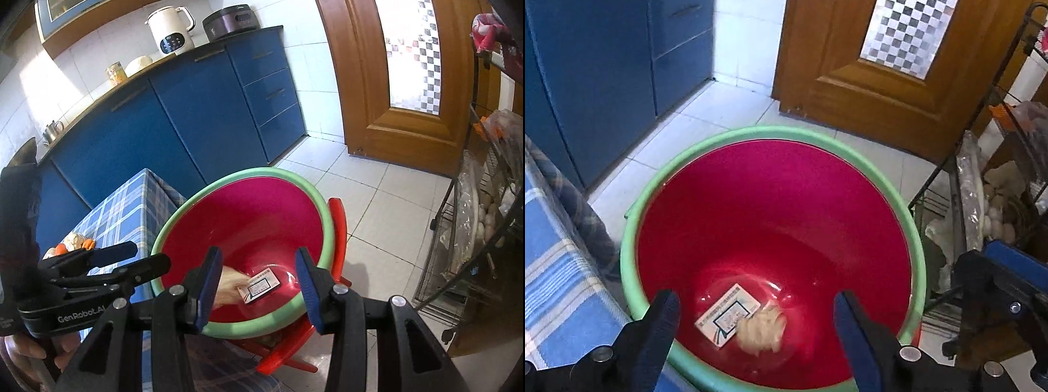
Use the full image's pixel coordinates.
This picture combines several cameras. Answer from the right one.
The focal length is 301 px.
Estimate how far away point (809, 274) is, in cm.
40.1
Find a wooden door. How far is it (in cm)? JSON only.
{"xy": [902, 5], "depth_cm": 68.3}
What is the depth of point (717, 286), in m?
0.43
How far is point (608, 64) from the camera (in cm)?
66.3
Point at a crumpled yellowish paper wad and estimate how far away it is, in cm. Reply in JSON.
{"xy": [762, 329], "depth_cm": 38.7}
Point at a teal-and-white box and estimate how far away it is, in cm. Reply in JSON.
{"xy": [726, 316], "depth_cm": 39.7}
